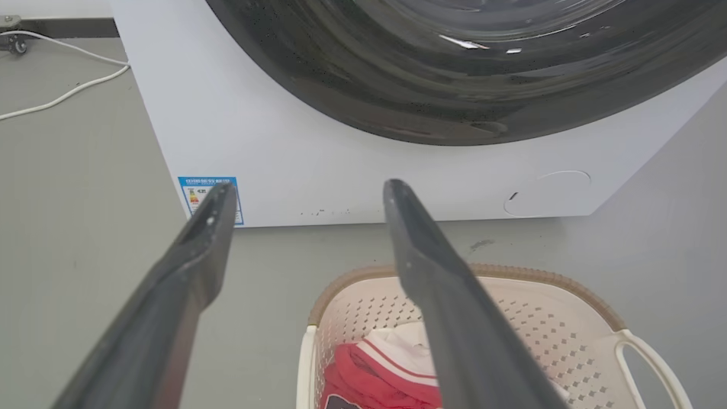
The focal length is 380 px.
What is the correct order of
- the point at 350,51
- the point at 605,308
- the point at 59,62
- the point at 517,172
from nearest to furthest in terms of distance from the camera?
the point at 350,51 → the point at 605,308 → the point at 517,172 → the point at 59,62

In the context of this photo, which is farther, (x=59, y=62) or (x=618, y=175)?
(x=59, y=62)

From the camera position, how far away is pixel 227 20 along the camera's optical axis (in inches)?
9.70

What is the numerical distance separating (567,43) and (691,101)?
224 millimetres

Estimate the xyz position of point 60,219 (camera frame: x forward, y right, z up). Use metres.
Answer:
(0.533, -0.474, -0.026)

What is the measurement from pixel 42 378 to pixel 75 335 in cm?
5.6

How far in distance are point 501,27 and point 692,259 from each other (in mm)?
558

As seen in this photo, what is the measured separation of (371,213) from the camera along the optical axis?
0.545 meters

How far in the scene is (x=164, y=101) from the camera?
0.331m

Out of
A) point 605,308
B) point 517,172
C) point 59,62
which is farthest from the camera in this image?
point 59,62

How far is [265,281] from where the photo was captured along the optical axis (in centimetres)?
52.2

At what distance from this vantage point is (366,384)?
0.421 meters

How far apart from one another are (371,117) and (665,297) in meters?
0.540

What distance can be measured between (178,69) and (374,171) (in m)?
0.251

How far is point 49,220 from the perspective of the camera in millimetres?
530

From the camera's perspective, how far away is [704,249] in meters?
0.657

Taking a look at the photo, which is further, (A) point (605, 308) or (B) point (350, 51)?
(A) point (605, 308)

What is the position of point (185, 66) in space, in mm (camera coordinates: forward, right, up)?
(304, -156, 122)

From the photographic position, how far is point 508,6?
12.99 inches

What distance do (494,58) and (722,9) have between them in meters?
0.183

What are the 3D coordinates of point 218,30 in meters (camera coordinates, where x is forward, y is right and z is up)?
(0.281, -0.117, 0.141)

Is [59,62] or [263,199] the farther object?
[59,62]

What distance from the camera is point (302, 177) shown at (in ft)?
1.497
